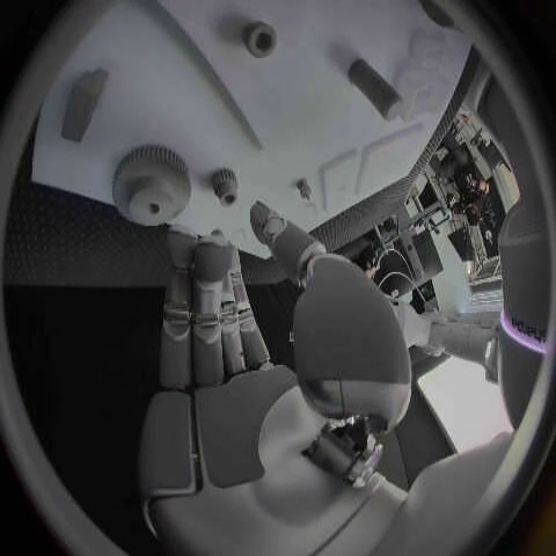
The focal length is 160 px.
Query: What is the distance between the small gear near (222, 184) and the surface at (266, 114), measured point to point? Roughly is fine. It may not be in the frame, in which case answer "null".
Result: Best guess: 0.06 meters.
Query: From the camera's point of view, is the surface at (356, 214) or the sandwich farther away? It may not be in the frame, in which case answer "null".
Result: null
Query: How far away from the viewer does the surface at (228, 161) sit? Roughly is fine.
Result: Estimated at 0.11 meters.
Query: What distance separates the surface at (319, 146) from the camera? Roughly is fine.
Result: The surface at (319, 146) sits about 0.13 meters away.
